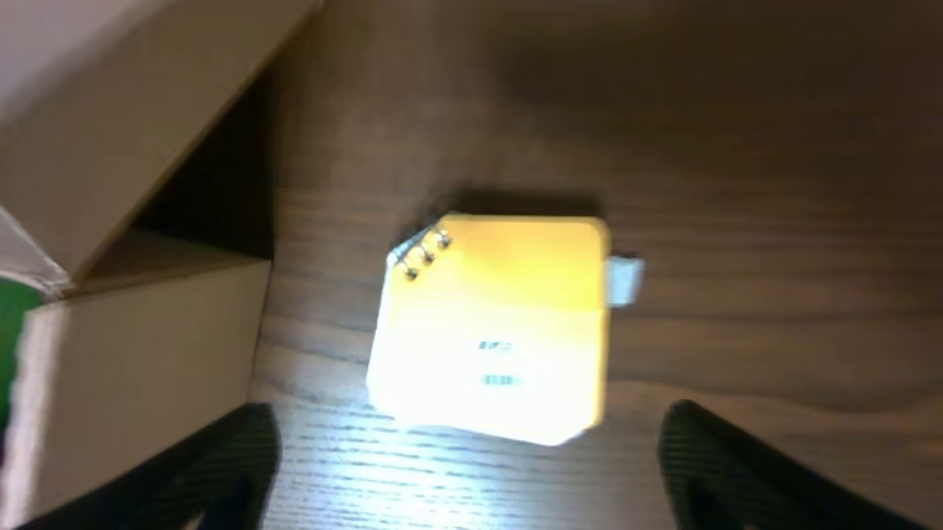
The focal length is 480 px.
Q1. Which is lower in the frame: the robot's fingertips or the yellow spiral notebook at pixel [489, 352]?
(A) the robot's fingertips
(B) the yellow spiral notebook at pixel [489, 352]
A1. A

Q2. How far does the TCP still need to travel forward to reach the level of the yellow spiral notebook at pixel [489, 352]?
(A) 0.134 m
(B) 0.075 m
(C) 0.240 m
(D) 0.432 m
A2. B

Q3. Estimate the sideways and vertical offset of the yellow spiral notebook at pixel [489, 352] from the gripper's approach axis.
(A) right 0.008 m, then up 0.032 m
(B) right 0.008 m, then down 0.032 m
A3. B

